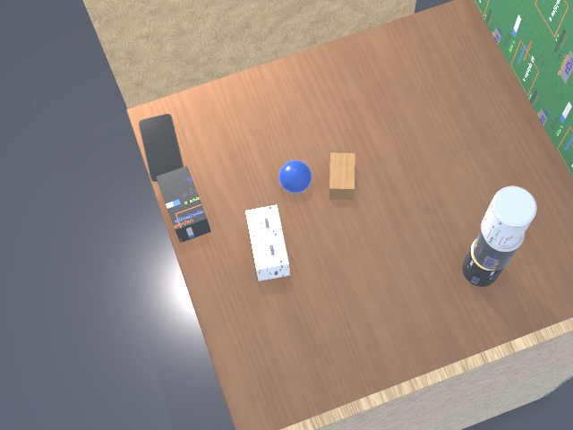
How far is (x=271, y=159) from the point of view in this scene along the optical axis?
182.6cm

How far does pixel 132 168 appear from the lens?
111.07 inches

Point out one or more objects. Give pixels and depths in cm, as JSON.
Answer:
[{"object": "phone", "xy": [160, 145], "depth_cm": 183.9}, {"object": "block", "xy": [342, 176], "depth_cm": 174.6}]

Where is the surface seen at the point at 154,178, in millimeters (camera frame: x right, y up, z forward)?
(-283, 78, 1809)

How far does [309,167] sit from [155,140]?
0.350m

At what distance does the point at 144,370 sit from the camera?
2561mm

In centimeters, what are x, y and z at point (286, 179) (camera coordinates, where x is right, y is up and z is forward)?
(-0.1, 7.3, 174.2)

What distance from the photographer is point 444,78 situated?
6.201 feet

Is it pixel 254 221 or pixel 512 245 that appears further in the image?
pixel 254 221

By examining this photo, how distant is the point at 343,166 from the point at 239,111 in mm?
283

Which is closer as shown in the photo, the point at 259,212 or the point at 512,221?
the point at 512,221

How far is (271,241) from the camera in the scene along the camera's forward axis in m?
1.676

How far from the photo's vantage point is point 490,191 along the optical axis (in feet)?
5.847

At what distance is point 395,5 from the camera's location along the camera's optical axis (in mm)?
2384

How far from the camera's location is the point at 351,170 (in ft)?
5.743

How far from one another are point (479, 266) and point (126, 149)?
157.0 cm

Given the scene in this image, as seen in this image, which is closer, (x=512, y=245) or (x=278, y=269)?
(x=512, y=245)

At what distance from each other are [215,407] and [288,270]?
96.5 cm
